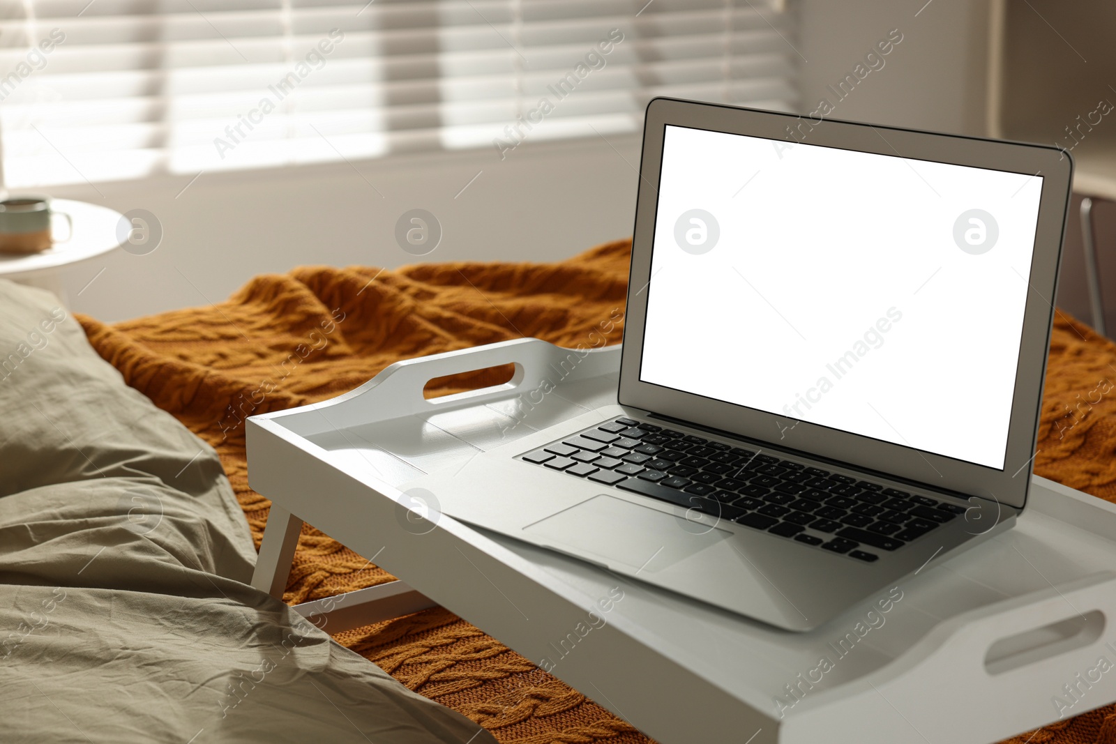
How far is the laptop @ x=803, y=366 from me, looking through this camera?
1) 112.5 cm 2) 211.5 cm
1)
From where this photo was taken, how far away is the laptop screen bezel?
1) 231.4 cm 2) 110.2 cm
2)
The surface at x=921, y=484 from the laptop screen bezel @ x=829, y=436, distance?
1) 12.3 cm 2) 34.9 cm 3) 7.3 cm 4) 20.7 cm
3)
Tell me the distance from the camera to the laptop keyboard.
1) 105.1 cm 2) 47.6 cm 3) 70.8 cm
1)
